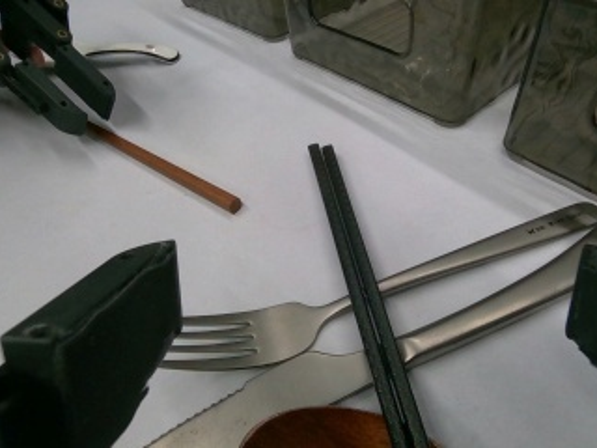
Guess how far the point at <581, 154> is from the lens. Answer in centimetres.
16.6 centimetres.

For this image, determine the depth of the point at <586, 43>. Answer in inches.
The camera is 5.6 inches from the point at <586, 43>.

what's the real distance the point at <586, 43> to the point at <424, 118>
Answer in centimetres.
That's roughly 9.5 centimetres.

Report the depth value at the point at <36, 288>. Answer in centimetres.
That's 19.0 centimetres.

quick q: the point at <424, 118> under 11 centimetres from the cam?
No

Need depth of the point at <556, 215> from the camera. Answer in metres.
Looks like 0.166 metres.

